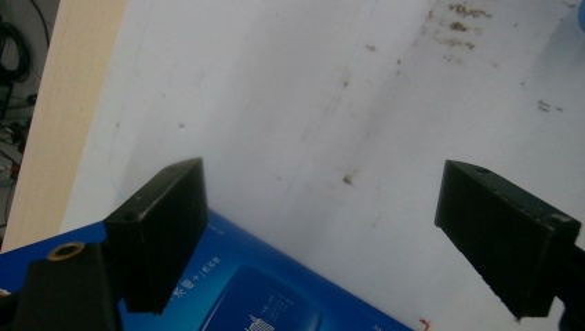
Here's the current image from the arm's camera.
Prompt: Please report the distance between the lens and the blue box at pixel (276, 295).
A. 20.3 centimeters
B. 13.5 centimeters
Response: A

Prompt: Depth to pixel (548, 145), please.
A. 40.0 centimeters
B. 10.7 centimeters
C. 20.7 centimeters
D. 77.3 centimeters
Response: C

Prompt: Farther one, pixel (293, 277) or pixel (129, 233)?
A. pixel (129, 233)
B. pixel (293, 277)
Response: B

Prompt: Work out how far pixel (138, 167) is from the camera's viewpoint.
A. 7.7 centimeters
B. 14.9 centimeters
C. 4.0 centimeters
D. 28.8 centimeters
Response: D

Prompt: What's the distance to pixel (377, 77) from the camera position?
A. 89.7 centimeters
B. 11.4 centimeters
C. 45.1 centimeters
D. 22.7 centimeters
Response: D

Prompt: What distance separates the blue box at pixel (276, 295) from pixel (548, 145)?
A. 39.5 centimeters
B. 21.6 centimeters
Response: B

